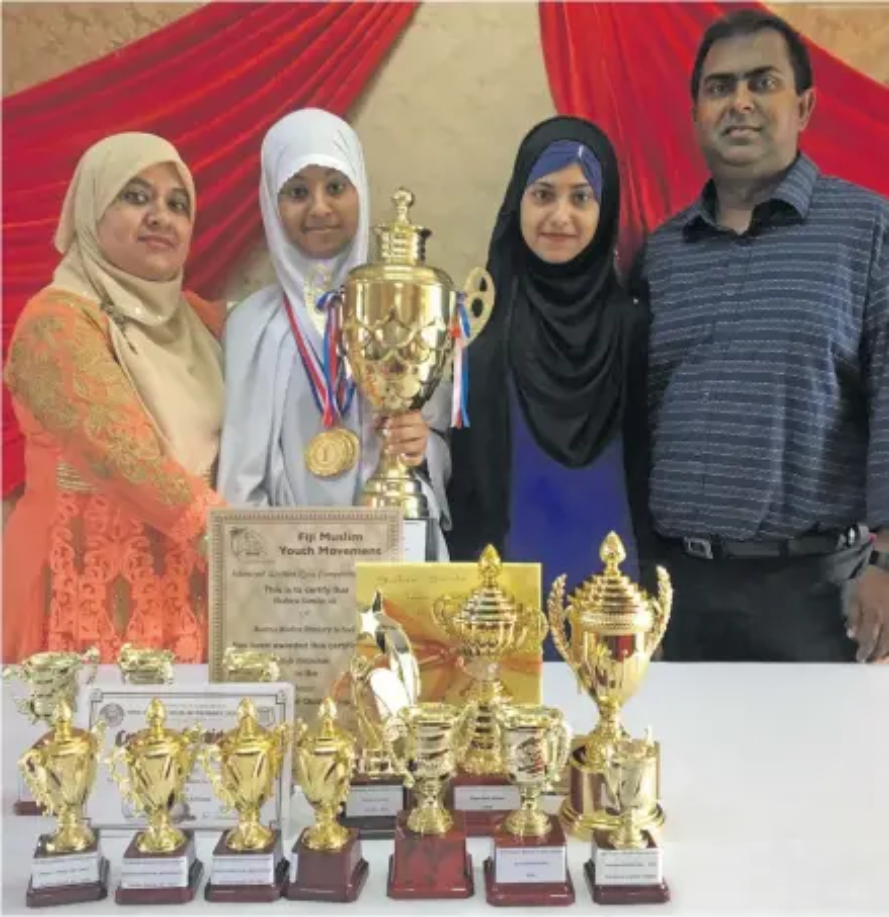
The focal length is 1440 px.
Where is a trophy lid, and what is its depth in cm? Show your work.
Pixel: (614, 594)
Endpoints: (602, 543), (626, 632)
Size in the image = sqrt((626 - 602)^2 + (632 - 543)^2) = 92 px
Physical size: about 9.6 cm
Distance = focal length * physical size / size in the image = 1440 * 9.6 / 92 = 150.3 cm
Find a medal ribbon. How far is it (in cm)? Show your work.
Pixel: (325, 365)
Endpoints: (318, 300), (335, 422)
Size in the image = sqrt((335 - 318)^2 + (422 - 300)^2) = 123 px
Physical size: about 18.5 cm
Distance = focal length * physical size / size in the image = 1440 * 18.5 / 123 = 216.6 cm
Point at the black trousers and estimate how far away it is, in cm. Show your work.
Pixel: (760, 608)
Endpoints: (673, 610), (845, 604)
Size in the image = sqrt((845 - 673)^2 + (610 - 604)^2) = 172 px
Physical size: about 27.0 cm
Distance = focal length * physical size / size in the image = 1440 * 27.0 / 172 = 226.0 cm
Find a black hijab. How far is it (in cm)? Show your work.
Pixel: (541, 349)
Endpoints: (476, 555), (594, 126)
Size in the image = sqrt((594 - 476)^2 + (555 - 126)^2) = 445 px
Physical size: about 70.2 cm
Distance = focal length * physical size / size in the image = 1440 * 70.2 / 445 = 227.2 cm
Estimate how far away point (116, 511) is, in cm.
229.9
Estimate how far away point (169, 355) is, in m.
2.297
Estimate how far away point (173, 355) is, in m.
2.302
